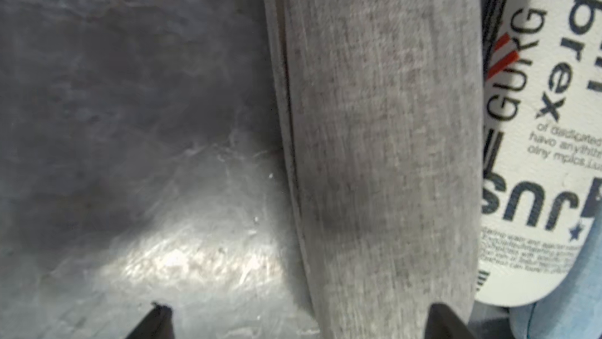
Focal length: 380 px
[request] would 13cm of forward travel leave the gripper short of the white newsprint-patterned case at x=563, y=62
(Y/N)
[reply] N
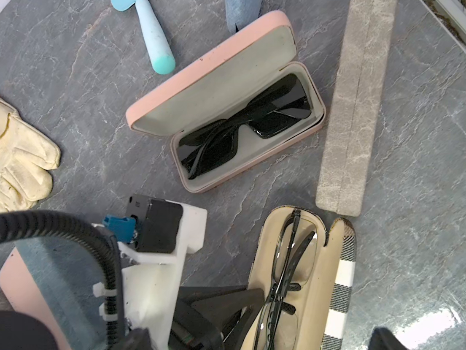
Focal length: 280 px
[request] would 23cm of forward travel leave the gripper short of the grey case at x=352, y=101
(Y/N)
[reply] N
